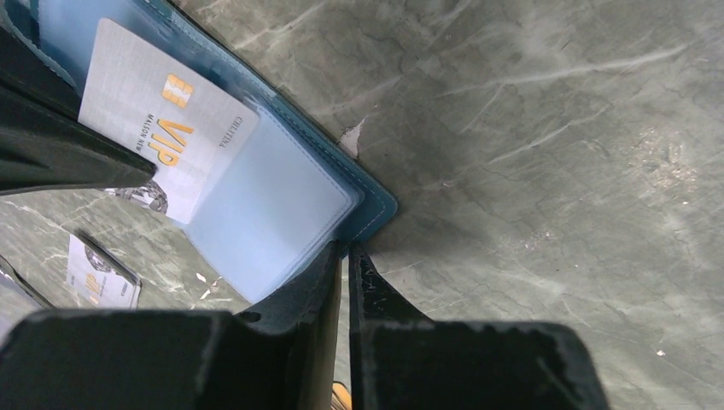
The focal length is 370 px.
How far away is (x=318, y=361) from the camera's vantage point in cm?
7.6

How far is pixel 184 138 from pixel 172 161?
15 millimetres

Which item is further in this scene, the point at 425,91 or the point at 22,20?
the point at 22,20

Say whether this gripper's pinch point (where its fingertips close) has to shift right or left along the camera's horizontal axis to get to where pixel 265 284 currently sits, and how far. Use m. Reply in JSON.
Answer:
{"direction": "left", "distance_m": 0.040}

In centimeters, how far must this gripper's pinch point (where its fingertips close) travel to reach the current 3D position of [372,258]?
1.2

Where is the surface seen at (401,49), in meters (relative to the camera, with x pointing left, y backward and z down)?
(-0.012, -0.104, -0.045)

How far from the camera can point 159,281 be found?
0.246 metres

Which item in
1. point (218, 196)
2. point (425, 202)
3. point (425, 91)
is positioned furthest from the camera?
point (218, 196)

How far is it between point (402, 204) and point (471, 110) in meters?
0.041

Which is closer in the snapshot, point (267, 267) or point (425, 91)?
point (425, 91)

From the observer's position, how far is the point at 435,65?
10.3 centimetres

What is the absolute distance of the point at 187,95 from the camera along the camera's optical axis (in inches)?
5.13

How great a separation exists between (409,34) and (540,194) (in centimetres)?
6.0

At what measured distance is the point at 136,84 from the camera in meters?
0.128

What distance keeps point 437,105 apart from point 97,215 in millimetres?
229

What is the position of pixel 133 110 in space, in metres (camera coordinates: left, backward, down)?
(0.084, -0.135, -0.036)

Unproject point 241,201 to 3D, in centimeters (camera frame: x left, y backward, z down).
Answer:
(5.0, -15.4, -0.3)

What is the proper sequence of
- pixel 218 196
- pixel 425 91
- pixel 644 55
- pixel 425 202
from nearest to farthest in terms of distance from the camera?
pixel 644 55
pixel 425 91
pixel 425 202
pixel 218 196

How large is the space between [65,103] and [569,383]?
176 mm

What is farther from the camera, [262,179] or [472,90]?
[262,179]

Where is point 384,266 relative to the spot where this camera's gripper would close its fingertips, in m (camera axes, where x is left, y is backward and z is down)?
(-0.016, -0.003, 0.007)

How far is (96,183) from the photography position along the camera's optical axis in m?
0.152

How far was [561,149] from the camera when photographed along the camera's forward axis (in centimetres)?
10.1

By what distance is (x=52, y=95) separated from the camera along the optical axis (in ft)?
0.444

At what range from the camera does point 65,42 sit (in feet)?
0.472

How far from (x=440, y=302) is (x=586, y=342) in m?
0.053

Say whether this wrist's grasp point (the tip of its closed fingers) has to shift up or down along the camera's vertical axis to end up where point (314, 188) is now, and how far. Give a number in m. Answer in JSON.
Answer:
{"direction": "up", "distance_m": 0.024}
